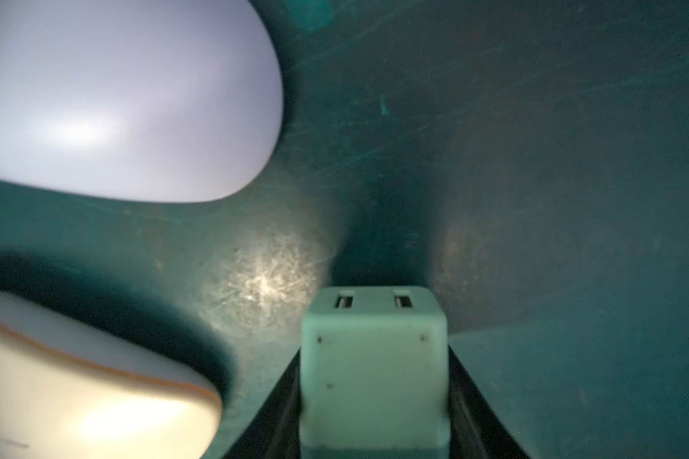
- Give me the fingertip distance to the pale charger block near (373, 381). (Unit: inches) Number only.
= 1.0
